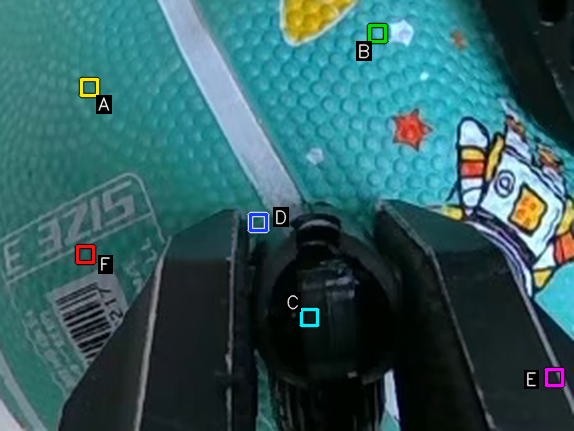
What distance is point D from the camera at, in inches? About 4.1 inches.
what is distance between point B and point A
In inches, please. About 1.7 inches.
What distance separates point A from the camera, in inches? About 4.4 inches.
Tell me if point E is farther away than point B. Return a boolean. False
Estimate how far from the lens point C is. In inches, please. About 3.4 inches.
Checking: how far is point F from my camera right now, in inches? About 4.4 inches.
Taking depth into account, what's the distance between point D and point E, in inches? About 1.9 inches.
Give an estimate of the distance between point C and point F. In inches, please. About 1.6 inches.
